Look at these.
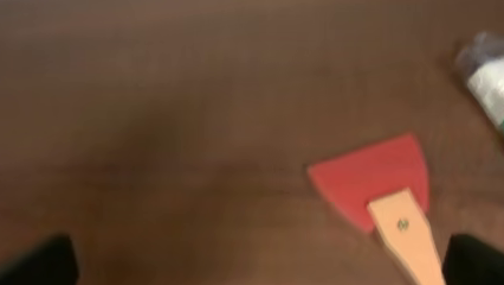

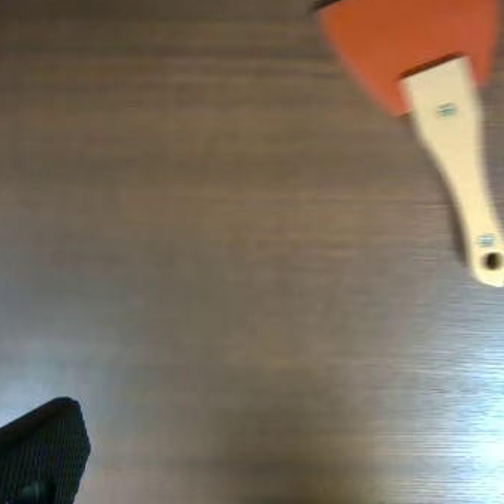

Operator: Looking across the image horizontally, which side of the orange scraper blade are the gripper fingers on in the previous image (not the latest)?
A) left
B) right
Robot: A) left
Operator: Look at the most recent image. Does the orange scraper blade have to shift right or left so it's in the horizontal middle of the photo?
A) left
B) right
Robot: A) left
